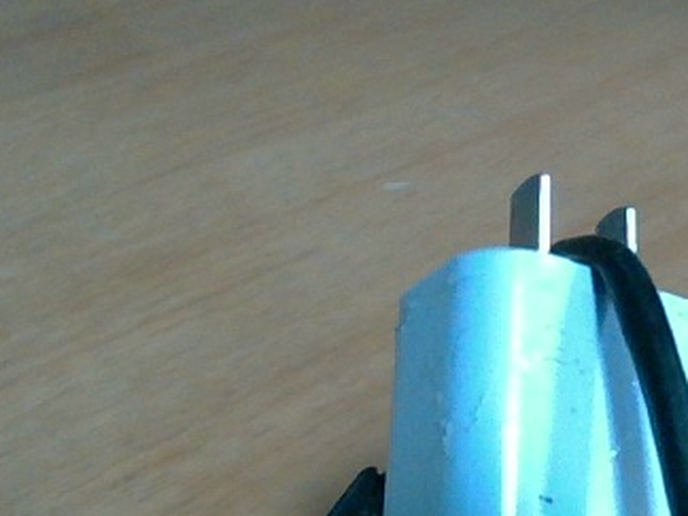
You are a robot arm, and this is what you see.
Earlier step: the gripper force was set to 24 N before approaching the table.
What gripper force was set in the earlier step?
The gripper force was set to 24 N.
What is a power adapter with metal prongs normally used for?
It is plugged into a wall outlet to power or charge an electronic device.
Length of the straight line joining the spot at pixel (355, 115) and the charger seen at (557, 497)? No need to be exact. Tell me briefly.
Somewhere around 21 cm.
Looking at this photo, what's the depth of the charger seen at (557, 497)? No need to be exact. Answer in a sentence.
Its depth is about 7 cm.
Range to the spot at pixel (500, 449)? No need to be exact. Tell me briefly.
Approximately 8 cm.
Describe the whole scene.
A shiny, pale object with two flat metal prongs sticking up is at the lower right, with a black cord running over it. The surface behind it is light brown with a wood-like grain, and most of it is bare.
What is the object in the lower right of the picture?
It looks like a pale plug-in charger or power adapter with two metal prongs.
